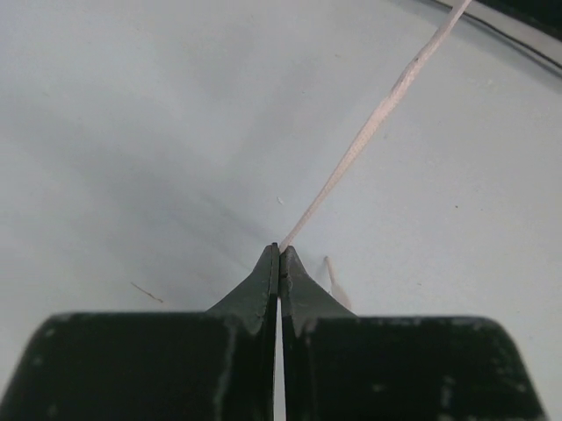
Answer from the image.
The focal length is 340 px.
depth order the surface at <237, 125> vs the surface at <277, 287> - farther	the surface at <237, 125>
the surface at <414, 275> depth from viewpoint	0.209 m
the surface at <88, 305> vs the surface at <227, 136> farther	the surface at <88, 305>
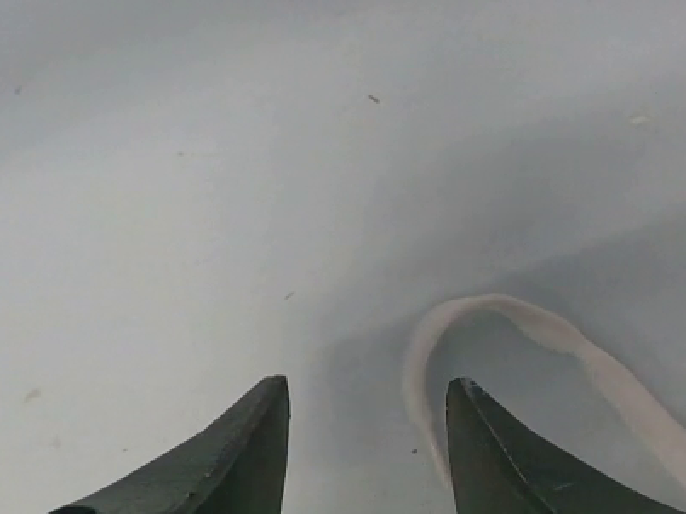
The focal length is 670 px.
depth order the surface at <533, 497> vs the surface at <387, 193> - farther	the surface at <387, 193>
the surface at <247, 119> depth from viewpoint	0.181 m
